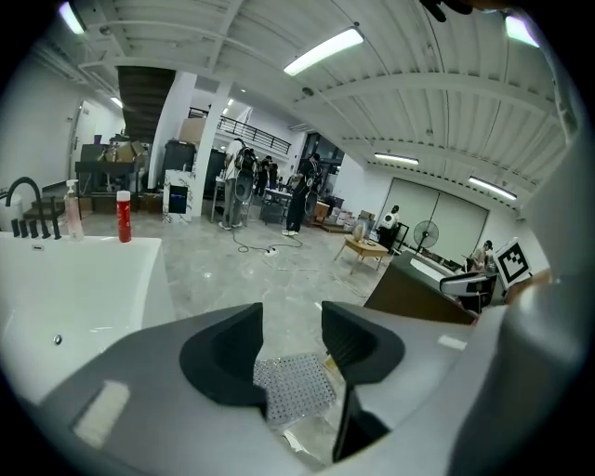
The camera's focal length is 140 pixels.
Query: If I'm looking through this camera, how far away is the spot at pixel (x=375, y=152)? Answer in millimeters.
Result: 3223 millimeters
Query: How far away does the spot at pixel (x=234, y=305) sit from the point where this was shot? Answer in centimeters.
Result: 96.7 centimeters
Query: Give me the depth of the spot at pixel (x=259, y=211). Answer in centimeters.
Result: 334.4 centimeters
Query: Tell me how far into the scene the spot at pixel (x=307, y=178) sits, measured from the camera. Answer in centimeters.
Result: 228.5 centimeters
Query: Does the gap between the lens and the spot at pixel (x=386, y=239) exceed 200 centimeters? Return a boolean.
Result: true
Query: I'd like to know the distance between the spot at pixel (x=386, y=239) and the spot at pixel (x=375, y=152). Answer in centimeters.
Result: 250.4 centimeters
